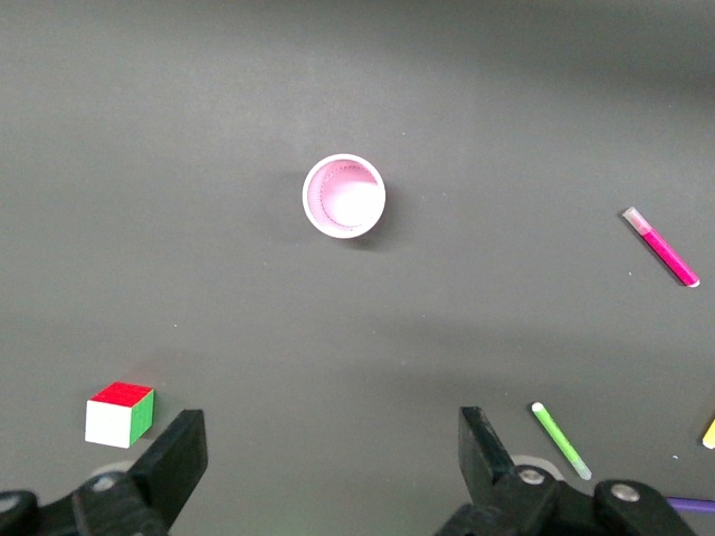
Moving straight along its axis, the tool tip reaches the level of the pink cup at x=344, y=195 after 15.7 in.
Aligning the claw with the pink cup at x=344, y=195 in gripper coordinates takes 0.4 in left and 4.9 in up.
